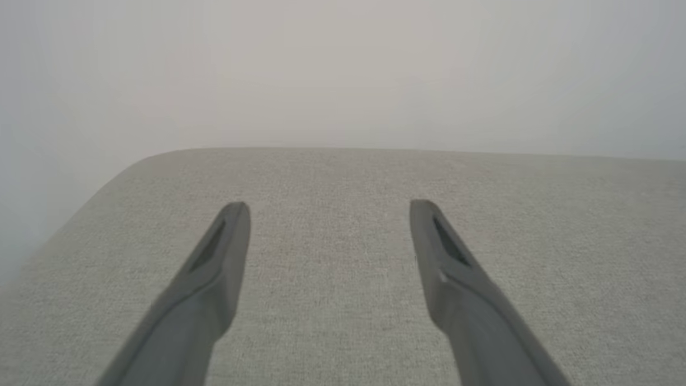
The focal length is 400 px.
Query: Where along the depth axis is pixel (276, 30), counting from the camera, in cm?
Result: Maybe 63.1 centimetres.
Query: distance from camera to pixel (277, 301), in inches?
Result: Somewhere near 11.7 inches.
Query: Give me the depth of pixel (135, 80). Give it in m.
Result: 0.673 metres.
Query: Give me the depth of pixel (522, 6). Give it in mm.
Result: Close to 613 millimetres.
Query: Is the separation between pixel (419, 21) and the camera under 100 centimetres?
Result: Yes
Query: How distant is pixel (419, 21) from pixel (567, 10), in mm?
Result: Close to 231 millimetres.
